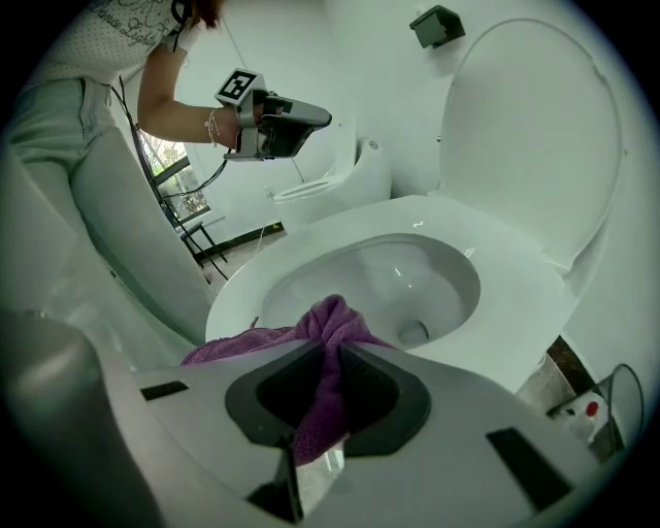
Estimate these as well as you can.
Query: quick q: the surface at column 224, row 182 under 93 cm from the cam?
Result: no
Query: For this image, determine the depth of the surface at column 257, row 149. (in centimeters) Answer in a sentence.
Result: Measured from the camera, the surface at column 257, row 149 is 21.1 cm away.
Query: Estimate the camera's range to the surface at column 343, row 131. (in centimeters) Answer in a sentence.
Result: The estimated depth of the surface at column 343, row 131 from the camera is 73.1 cm.
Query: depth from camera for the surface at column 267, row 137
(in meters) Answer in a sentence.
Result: The camera is separated from the surface at column 267, row 137 by 0.210 m.
